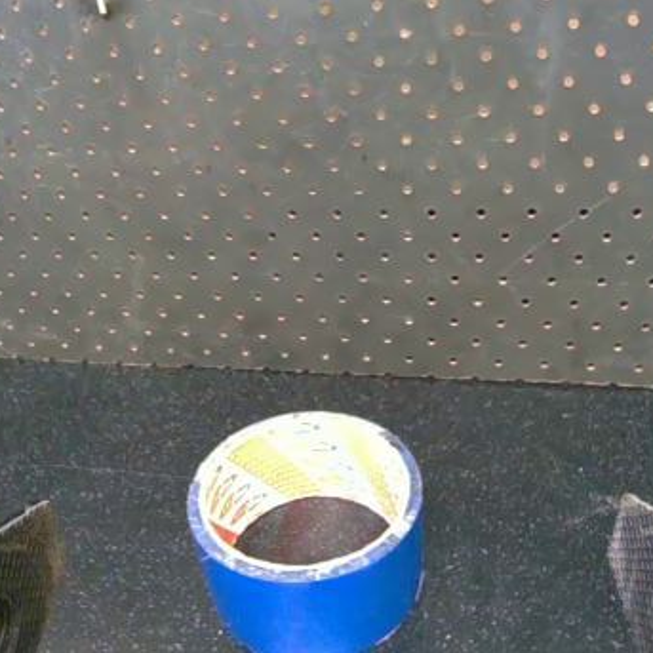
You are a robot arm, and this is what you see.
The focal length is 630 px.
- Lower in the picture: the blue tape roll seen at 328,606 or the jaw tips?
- In the picture, the blue tape roll seen at 328,606 appears lower than the jaw tips.
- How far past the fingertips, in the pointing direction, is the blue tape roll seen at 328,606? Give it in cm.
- 6.7 centimetres or so.
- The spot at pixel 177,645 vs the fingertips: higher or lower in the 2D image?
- The spot at pixel 177,645 is lower in the 2D image.
